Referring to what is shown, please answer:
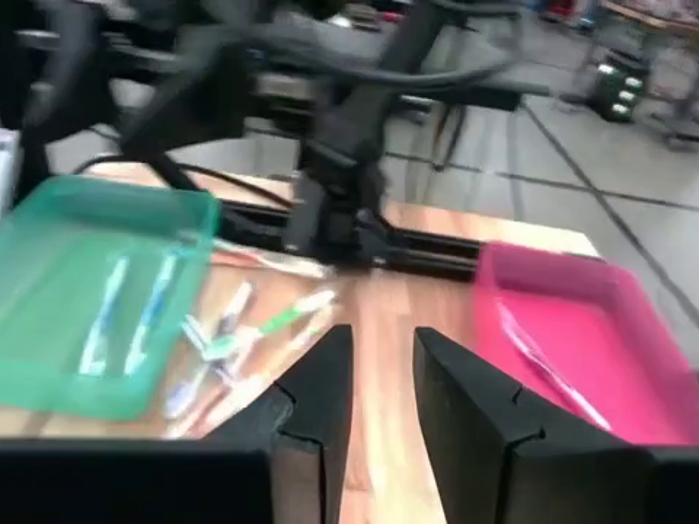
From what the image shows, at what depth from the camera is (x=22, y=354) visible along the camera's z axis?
399mm

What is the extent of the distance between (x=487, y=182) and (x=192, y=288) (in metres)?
2.637

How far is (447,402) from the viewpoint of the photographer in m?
0.082

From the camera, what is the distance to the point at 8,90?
18.37 inches

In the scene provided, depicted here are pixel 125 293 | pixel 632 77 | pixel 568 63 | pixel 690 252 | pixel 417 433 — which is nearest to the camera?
pixel 417 433

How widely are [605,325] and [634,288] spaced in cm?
5.6

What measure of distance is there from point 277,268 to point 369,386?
18.3 centimetres

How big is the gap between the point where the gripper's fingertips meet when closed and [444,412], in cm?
2.9

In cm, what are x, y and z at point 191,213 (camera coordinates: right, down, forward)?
(-17.8, -5.5, 53.0)

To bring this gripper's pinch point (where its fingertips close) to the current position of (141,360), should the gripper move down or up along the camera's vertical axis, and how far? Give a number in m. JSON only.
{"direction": "down", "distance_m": 0.068}

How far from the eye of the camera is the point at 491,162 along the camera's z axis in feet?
10.246

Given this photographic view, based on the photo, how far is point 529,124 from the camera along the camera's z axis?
3.890m

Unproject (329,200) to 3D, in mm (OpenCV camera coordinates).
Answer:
(-23, -72, 557)

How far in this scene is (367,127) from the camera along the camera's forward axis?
0.500 m

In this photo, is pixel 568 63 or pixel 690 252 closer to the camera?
pixel 690 252

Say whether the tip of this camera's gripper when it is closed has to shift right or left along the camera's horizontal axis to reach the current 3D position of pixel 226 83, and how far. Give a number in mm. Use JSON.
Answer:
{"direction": "left", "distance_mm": 71}

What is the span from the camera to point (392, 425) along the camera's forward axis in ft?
1.381

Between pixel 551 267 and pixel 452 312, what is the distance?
0.144 m

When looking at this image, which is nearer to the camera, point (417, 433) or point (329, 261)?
point (417, 433)

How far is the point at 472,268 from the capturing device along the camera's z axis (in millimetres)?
609

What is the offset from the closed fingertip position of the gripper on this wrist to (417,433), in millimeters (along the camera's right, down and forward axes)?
(52, 132, 310)

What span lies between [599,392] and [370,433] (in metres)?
0.259

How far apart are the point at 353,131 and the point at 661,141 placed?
4642 mm

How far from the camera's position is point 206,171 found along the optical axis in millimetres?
667

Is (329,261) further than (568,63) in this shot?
No

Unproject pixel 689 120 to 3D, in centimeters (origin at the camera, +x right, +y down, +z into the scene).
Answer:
(299.7, -125.2, 421.6)

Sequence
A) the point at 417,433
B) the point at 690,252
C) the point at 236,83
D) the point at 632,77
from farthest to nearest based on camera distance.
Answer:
the point at 632,77 → the point at 690,252 → the point at 417,433 → the point at 236,83
